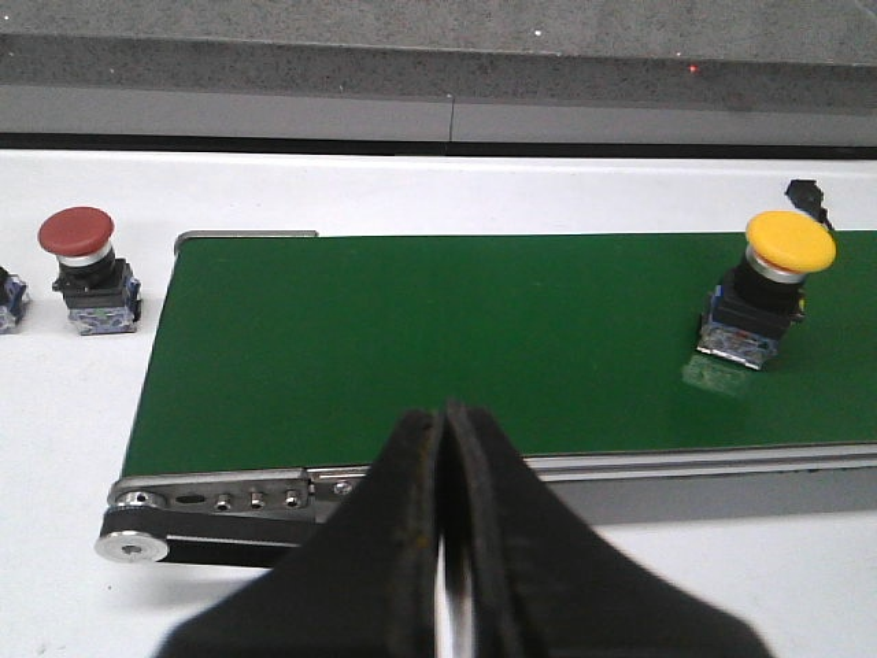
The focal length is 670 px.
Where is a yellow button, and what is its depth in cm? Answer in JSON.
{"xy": [787, 239], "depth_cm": 31.1}
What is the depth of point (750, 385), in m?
0.338
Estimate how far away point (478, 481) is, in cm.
8.9
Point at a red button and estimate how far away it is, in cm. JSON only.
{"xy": [74, 232], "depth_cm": 37.2}
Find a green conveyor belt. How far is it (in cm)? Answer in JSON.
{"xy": [296, 343], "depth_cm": 33.8}
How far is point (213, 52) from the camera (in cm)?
49.3
